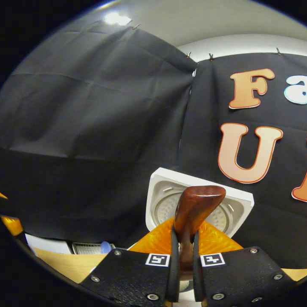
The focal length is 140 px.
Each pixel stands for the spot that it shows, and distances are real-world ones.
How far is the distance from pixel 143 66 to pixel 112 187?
2.860 ft

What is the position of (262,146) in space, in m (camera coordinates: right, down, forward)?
(0.445, -0.039, 0.436)

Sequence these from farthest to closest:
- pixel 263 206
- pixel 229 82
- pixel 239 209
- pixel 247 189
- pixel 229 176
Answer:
pixel 229 82
pixel 229 176
pixel 247 189
pixel 263 206
pixel 239 209

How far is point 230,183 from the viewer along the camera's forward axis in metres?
0.55

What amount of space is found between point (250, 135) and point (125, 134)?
0.63m

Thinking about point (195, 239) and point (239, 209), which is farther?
point (239, 209)

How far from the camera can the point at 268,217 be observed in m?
0.34

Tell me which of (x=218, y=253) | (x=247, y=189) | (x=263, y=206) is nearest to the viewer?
(x=218, y=253)

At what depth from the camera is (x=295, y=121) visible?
31.1 cm

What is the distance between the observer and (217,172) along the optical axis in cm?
62.5

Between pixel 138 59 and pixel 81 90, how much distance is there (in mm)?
434

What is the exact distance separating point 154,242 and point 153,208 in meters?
0.21

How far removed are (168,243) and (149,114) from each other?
2.542ft

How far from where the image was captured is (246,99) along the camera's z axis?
20.79 inches

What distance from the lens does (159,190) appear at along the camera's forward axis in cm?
28.1

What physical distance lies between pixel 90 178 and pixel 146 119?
1.621 ft

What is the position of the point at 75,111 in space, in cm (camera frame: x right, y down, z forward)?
(-39.5, -22.9, 56.5)

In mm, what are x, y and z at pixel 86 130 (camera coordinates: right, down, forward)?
(-339, -126, 621)

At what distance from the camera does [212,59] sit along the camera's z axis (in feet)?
2.60

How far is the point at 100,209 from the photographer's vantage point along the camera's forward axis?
74.2cm

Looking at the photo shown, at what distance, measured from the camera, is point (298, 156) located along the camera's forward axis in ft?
0.96

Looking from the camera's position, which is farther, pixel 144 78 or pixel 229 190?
pixel 144 78

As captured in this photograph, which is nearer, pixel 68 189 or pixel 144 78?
pixel 68 189
